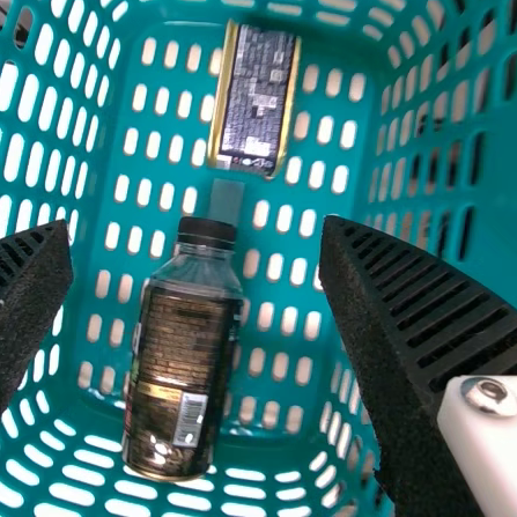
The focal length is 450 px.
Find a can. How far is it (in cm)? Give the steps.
Pixel: (252, 101)
Edge pixels: (243, 170), (266, 31)
Size in the image = √((266 − 243)² + (170 − 31)²) = 141 px
Physical size ≈ 9.4 cm
Distance from the camera = focal length × physical size ÷ size in the image = 450 × 9.4 ÷ 141 = 30.0 cm
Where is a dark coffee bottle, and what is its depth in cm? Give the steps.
Pixel: (183, 360)
Edge pixels: (158, 480), (207, 217)
Size in the image = √((207 − 158)² + (480 − 217)²) = 268 px
Physical size ≈ 16.7 cm
Distance from the camera = focal length × physical size ÷ size in the image = 450 × 16.7 ÷ 268 = 28.0 cm
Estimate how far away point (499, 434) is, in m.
0.063
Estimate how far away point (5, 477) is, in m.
0.259
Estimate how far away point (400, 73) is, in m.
0.304
